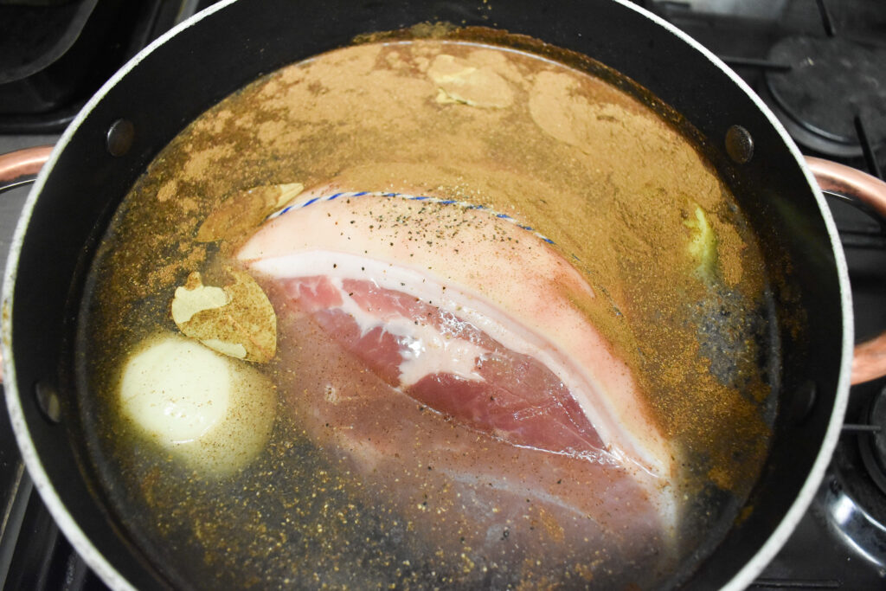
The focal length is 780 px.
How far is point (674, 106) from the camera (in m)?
0.355
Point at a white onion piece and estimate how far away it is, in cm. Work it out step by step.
Location: (198, 402)
Edges: (125, 363), (266, 441)
Apparent size = sqrt((266 - 125)^2 + (441 - 363)^2) = 161 px
Actual size: about 6.1 cm
Depth = focal length * actual size / apparent size = 780 * 6.1 / 161 = 29.6 cm
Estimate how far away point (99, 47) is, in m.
0.381
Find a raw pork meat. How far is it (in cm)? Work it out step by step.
Location: (462, 371)
Edges: (278, 215), (664, 545)
Apparent size = sqrt((664 - 278)^2 + (545 - 215)^2) = 508 px
Actual size: about 19.9 cm
Depth = focal length * actual size / apparent size = 780 * 19.9 / 508 = 30.6 cm
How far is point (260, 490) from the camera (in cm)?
28.7
